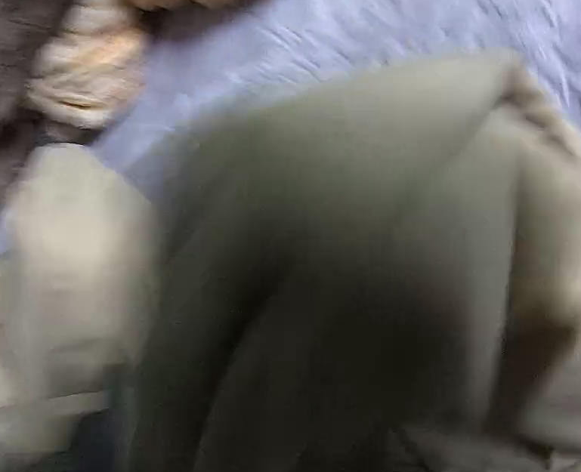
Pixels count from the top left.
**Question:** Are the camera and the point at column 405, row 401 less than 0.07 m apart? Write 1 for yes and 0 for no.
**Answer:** 0

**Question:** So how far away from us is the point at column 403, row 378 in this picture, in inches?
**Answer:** 3.9 in from the camera.

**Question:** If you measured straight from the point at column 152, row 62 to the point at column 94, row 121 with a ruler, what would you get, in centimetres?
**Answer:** Straight line: 5.5 cm.

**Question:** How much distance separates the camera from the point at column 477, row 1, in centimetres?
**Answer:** The camera is 16.0 cm from the point at column 477, row 1.

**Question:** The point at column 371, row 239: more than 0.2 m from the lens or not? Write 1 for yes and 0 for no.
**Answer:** 0

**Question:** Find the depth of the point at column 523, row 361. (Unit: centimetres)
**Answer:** The depth is 9.3 cm.

